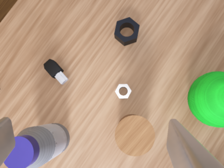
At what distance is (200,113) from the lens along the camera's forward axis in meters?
0.23

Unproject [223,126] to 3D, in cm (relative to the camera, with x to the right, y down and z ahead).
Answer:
(12.4, 4.7, 22.9)

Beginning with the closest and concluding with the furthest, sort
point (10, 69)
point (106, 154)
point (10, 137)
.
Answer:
point (10, 137)
point (106, 154)
point (10, 69)

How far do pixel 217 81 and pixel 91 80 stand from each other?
6.27 inches

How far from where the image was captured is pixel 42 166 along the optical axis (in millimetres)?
280

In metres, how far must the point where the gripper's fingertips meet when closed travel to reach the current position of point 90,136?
0.19

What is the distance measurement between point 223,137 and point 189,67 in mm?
102

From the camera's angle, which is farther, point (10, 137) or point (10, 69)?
point (10, 69)

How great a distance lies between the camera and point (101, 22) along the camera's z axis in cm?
30.2

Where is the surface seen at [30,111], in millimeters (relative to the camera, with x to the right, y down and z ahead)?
(-115, 40, 291)

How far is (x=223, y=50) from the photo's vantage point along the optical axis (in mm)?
286

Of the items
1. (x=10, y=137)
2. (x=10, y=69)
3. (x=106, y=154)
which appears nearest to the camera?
(x=10, y=137)

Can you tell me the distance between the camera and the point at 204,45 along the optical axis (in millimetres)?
288

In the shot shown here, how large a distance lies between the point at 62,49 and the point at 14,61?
0.244ft

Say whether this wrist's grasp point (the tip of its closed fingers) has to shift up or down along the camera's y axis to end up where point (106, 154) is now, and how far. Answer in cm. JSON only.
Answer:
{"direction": "down", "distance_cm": 7.2}

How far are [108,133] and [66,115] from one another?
0.06 m

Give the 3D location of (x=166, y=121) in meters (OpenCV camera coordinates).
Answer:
(0.075, 0.051, 0.278)

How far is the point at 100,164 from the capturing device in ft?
0.90

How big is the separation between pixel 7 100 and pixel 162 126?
0.731 feet

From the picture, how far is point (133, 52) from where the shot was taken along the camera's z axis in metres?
0.29

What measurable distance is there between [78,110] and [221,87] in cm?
18.0

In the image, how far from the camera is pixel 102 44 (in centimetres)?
29.7

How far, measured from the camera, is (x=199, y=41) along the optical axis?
0.29 m

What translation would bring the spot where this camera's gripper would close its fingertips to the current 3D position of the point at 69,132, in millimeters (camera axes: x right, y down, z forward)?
(-48, 44, 186)

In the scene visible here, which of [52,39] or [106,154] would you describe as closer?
[106,154]
